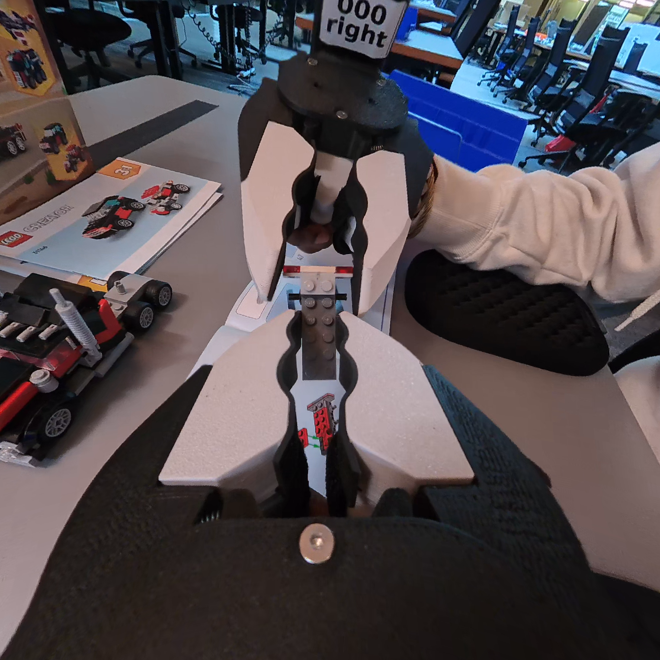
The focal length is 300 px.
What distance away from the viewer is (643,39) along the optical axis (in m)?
3.995

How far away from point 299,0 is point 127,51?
9.415 ft

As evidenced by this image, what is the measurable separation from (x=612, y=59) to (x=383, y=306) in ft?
11.677

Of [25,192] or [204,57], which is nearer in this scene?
[25,192]

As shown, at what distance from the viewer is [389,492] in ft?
0.195

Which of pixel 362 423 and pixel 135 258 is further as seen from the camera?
pixel 135 258

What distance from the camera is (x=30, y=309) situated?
5.57 inches

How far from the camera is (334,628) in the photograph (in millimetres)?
40

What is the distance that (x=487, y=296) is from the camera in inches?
11.13

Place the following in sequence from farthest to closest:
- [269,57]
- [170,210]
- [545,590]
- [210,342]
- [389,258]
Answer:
[269,57]
[170,210]
[210,342]
[389,258]
[545,590]

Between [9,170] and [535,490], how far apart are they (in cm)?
39.6

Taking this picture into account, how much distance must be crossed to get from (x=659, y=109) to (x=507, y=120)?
7.786ft

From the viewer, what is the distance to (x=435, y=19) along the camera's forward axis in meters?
2.105

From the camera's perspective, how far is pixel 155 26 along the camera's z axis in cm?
228.2

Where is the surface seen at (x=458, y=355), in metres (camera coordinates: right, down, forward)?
(0.107, 0.022, 0.255)

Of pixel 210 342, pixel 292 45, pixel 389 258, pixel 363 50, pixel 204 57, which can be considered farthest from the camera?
pixel 292 45

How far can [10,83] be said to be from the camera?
23.3 centimetres

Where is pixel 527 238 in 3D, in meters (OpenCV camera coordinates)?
(0.178, -0.082, 0.279)

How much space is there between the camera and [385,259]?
13.8 centimetres

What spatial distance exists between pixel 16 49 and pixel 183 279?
21.4 cm

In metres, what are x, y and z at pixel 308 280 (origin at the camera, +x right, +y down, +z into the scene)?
(-0.010, -0.022, 0.137)

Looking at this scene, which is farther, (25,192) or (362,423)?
(25,192)

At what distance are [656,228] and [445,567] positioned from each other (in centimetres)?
35.9
